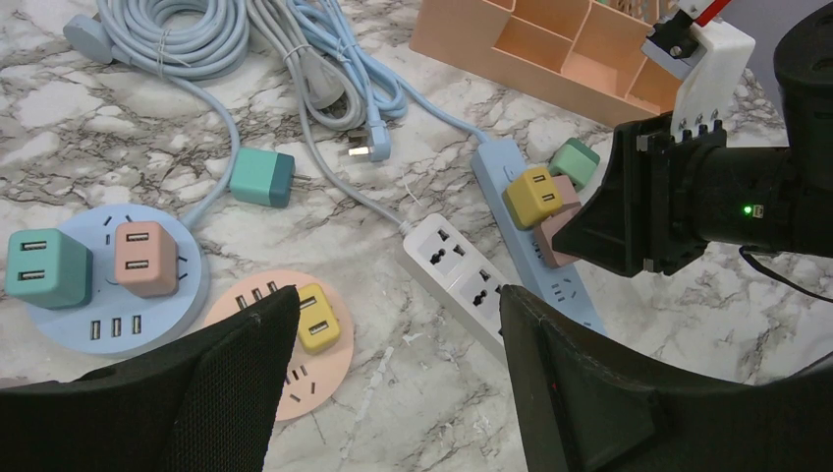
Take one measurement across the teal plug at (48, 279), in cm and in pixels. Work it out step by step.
Real size ≈ 4.9 cm
Opposite edges: (47, 308), (50, 229)
Apparent size = √((50 − 47)² + (308 − 229)²) = 79 px
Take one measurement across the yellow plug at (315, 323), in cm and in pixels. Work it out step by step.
Real size ≈ 4.2 cm
Opposite edges: (298, 289), (327, 347)
Apparent size = √((327 − 298)² + (347 − 289)²) = 65 px
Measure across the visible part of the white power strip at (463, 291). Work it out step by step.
Real size ≈ 5.5 cm
Opposite edges: (447, 309), (491, 263)
Apparent size = √((491 − 447)² + (309 − 263)²) = 64 px
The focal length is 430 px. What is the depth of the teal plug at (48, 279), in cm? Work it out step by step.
Depth = focal length × real size / apparent size = 430 × 4.9 / 79 = 26.7 cm
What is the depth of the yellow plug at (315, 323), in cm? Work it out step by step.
Depth = focal length × real size / apparent size = 430 × 4.2 / 65 = 27.8 cm
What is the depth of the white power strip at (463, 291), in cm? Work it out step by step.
Depth = focal length × real size / apparent size = 430 × 5.5 / 64 = 37.0 cm
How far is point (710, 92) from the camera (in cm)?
24.7
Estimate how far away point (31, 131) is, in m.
0.339
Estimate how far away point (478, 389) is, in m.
0.362
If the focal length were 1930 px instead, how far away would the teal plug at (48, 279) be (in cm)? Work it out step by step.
Depth = focal length × real size / apparent size = 1930 × 4.9 / 79 = 119.7 cm
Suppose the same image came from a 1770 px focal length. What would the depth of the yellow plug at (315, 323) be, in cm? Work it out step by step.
Depth = focal length × real size / apparent size = 1770 × 4.2 / 65 = 114.4 cm
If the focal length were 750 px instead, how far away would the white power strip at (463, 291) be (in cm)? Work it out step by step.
Depth = focal length × real size / apparent size = 750 × 5.5 / 64 = 64.5 cm
